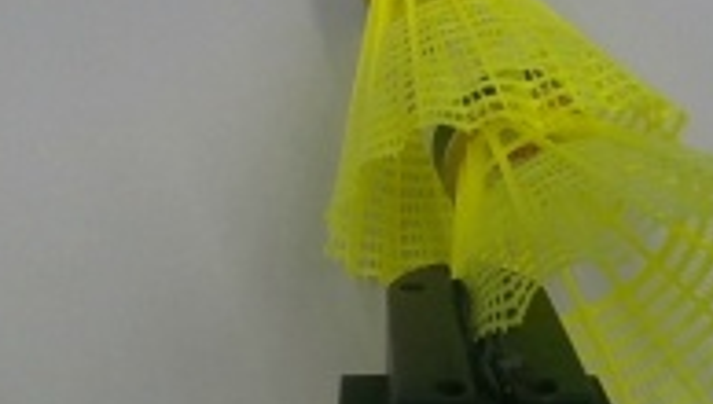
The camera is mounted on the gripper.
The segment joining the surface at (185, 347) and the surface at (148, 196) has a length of 3.1 centimeters.
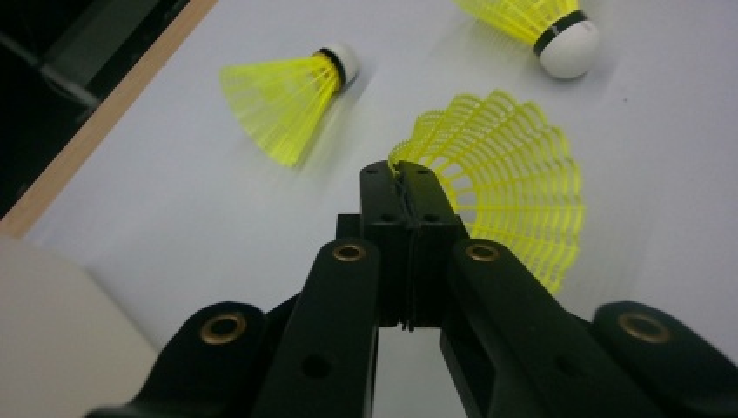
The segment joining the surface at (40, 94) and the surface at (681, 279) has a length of 171.9 centimeters.
